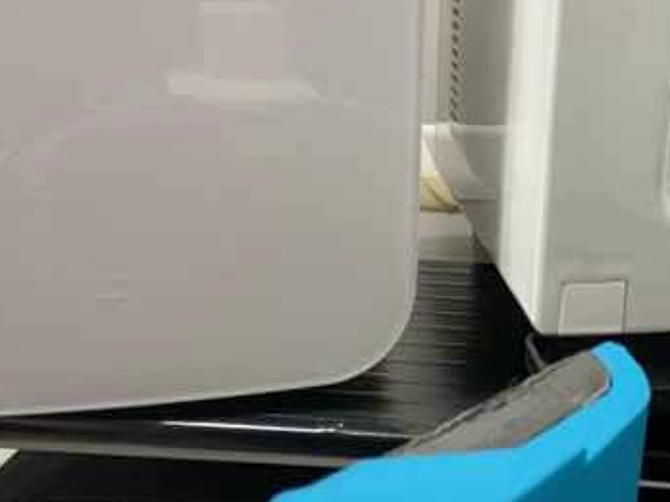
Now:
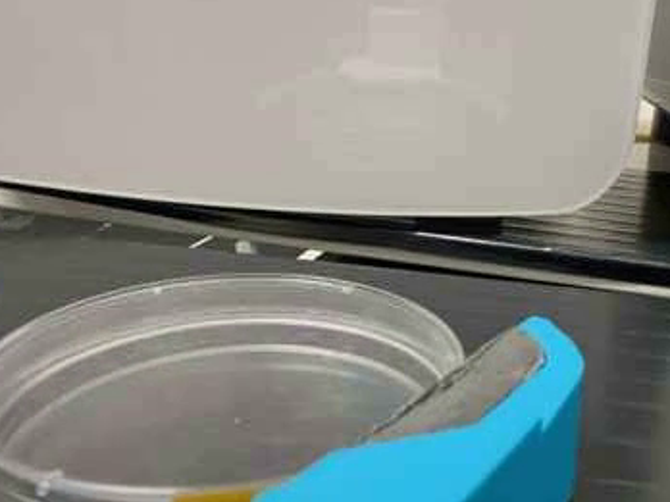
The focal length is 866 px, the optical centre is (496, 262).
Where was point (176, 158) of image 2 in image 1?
out of view
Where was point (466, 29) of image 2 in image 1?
[193, 198]
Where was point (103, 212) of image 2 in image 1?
out of view
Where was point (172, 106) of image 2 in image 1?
out of view
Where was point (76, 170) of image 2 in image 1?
out of view
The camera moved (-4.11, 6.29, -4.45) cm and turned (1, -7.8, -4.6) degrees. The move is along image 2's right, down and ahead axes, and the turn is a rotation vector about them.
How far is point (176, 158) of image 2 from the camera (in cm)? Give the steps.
Match in image 1: out of view, so can't triangulate
Estimated depth ≈ 33.9 cm
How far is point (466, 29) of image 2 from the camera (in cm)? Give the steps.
Match in image 1: (193, 198)
Lens distortion: small
With the camera's turn undone = (193, 198) rotated by (-1, 7.8, 4.6) degrees = (325, 197)
Shift in y = 197 − 29 = 168 px
Pixels from centre = 197 − 262 = -65 px
Depth = (focal length × move down − pixels from centre × move ahead) ÷ shift = (866 × 6.29 − (-65) × (-4.45)) ÷ 168 = (5447.14 − 289.25) ÷ 168 = 5157.89 ÷ 168 = 30.7 cm
